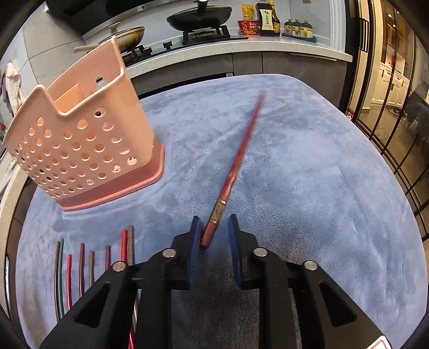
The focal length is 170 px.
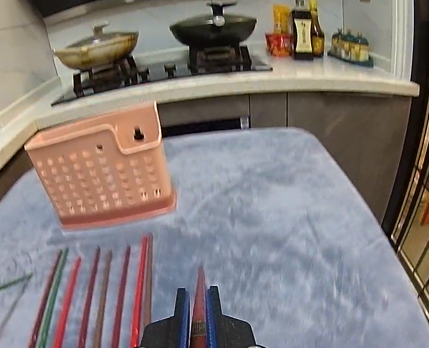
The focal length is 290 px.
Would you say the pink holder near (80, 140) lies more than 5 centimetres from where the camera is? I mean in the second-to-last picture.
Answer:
yes
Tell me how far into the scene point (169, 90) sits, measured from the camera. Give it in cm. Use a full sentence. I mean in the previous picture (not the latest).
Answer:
The estimated depth of point (169, 90) from the camera is 32.1 centimetres.
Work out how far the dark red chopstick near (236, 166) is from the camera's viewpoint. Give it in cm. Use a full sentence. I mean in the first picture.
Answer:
The camera is separated from the dark red chopstick near (236, 166) by 15.6 centimetres.
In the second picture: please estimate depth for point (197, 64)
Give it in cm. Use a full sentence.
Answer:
The distance from the camera to point (197, 64) is 104.4 centimetres.
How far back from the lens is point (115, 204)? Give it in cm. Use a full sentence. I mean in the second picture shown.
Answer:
Relative to the camera, point (115, 204) sits at a depth of 39.5 centimetres.
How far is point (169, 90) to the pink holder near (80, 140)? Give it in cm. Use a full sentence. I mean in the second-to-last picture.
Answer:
A straight line from point (169, 90) to the pink holder near (80, 140) would be 27.6 centimetres long.
